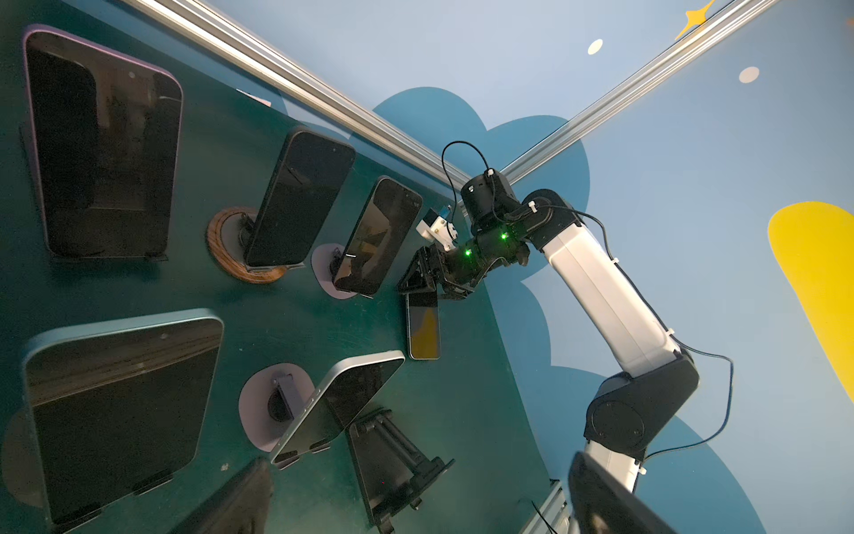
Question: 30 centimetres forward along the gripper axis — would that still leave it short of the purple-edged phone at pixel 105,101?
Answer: No.

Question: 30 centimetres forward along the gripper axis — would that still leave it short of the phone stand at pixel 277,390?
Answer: No.

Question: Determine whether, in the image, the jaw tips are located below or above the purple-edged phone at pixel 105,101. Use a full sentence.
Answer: The jaw tips appear below the purple-edged phone at pixel 105,101 in the image.

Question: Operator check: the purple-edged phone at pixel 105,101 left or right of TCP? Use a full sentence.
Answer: Relative to the end effector, the purple-edged phone at pixel 105,101 falls on the left.

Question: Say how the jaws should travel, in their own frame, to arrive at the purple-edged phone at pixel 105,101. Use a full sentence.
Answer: The TCP reaches the purple-edged phone at pixel 105,101 after a tool-frame translation of 19.5 centimetres left, 10.6 centimetres up and 16.1 centimetres forward.

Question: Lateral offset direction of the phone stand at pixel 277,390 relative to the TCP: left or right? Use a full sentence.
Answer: In the photo, the phone stand at pixel 277,390 is found to the left of the gripper.

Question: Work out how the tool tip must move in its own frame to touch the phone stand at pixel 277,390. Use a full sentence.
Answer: In the gripper's own frame, the offset from the fingertips to the phone stand at pixel 277,390 is 15.2 centimetres left, 14.3 centimetres down and 18.8 centimetres forward.

